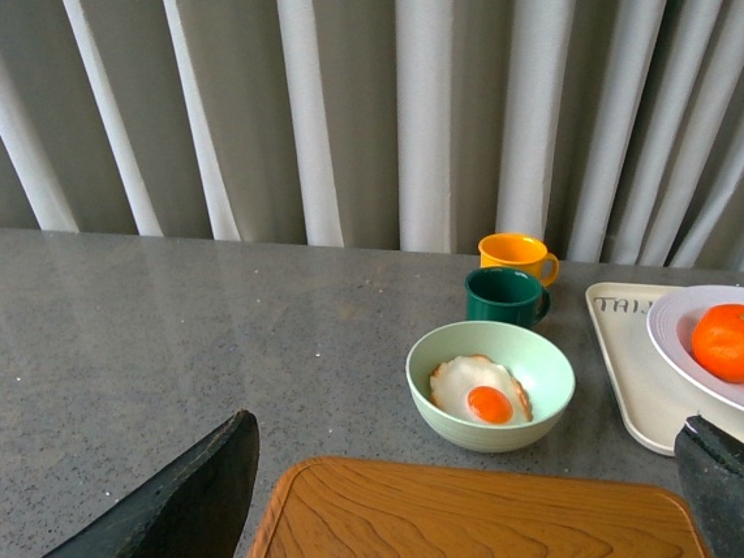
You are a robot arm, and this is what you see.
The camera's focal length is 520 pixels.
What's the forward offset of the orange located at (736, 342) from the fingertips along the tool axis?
12.0 in.

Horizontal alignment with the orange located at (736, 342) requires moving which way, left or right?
Right.

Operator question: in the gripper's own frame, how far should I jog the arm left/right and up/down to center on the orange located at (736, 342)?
Right: 10.8 in and down: 6.9 in.

